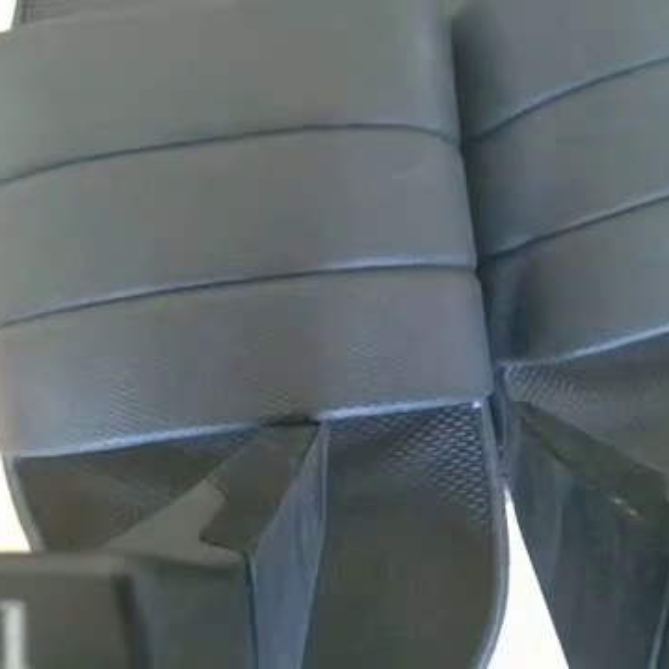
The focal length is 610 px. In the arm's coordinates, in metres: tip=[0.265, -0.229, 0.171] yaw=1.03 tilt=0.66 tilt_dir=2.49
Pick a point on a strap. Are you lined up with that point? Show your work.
Strap: pixel (97, 84)
Where the gripper would land if lowered vertically: (397, 439)
Gap right in the picture ≈ -0.053 m
Gap up in the picture ≈ 0.053 m
Picture right, in the arm's axes = (cos(yaw), sin(yaw)) = (cos(1.03), sin(1.03)) = (0.515, 0.857)
Picture up, in the arm's axes = (-sin(yaw), cos(yaw)) = (-0.857, 0.515)
Move = gap right · picture right + gap up · picture up = -0.053 · (0.515, 0.857) + 0.053 · (-0.857, 0.515) = (-0.073, -0.018) m
New position = tip + move = (0.265, -0.229) + (-0.073, -0.018) = (0.192, -0.247) m
Length of the move = √((-0.073)² + (-0.018)²) = 0.075 m
Lined up (within 0.02 m)? 0.075 ≥ 0.02, so no
